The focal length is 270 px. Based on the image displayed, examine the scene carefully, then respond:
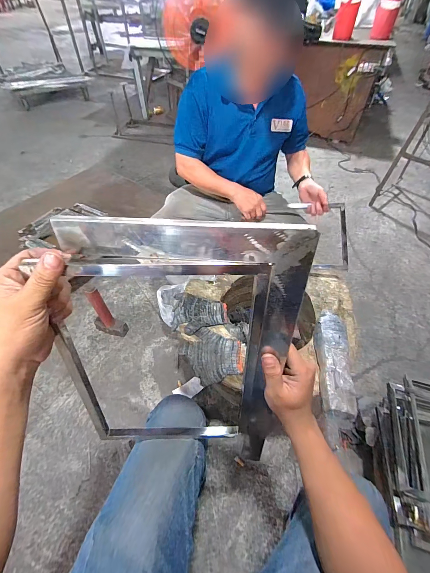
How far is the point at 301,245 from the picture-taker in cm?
25.9

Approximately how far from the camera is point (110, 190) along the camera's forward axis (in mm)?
1716

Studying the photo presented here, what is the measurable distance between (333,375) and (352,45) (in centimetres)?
253.6

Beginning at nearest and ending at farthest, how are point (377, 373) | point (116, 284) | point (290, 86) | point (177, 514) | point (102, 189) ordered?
point (177, 514)
point (290, 86)
point (377, 373)
point (116, 284)
point (102, 189)

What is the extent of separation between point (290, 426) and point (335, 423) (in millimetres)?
738

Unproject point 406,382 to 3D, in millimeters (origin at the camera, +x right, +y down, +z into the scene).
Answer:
(582, 290, 822)

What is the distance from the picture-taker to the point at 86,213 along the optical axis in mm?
1486

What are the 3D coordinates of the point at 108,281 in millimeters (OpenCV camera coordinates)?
(-561, -29, 1431)

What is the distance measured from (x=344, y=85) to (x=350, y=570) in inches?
111.32

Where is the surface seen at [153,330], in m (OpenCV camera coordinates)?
(-0.277, 0.198, 1.222)

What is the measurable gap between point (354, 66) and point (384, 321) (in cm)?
203.2

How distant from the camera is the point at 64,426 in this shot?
974 mm

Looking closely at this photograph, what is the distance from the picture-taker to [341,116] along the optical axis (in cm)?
231.6

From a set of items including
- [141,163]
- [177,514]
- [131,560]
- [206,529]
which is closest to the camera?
[131,560]

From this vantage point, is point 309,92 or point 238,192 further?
point 309,92

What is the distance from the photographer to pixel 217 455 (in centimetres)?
91.4

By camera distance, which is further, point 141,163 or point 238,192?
point 141,163

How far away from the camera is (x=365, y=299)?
4.514 feet

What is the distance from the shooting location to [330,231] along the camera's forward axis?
164.1 cm

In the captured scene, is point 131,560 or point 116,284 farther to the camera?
point 116,284

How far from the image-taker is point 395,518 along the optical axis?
0.63 metres

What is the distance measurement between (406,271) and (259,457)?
1.23m

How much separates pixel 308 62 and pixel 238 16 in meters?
1.97
